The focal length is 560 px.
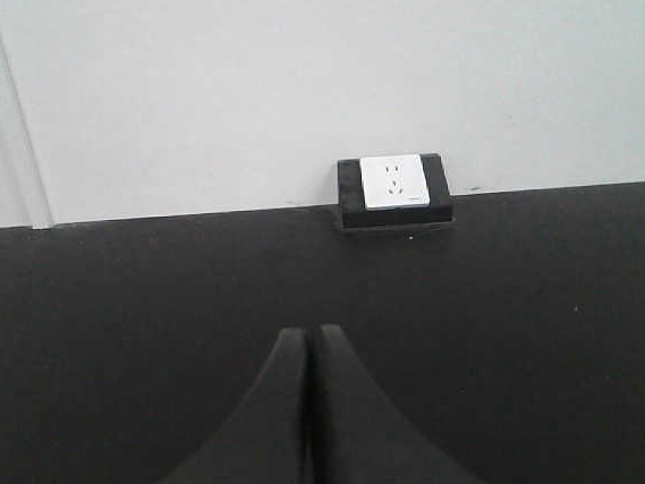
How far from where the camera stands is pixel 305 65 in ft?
2.412

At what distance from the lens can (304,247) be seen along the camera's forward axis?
2.307 feet

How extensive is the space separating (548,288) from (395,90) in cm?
33.5

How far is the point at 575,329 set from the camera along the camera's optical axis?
0.525 metres

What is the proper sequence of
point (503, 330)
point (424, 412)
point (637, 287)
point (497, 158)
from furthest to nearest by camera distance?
point (497, 158) → point (637, 287) → point (503, 330) → point (424, 412)

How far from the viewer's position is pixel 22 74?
2.353 ft

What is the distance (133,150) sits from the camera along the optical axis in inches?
30.50

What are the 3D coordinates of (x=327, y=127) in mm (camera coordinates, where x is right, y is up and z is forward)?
(6, 162, 776)

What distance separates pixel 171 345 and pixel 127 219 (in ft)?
1.125

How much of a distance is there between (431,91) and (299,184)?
0.741 ft

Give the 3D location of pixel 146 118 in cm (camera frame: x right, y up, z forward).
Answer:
(-24.2, 17.0, 75.6)

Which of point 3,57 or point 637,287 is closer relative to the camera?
point 637,287

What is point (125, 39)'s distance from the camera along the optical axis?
2.318 feet

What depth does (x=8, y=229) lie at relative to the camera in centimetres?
80.2

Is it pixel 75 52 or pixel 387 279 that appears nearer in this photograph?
pixel 387 279

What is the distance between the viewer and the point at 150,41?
71.0 cm

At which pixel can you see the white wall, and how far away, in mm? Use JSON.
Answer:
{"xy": [300, 78], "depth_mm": 744}

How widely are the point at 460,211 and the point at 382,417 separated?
2.370 feet
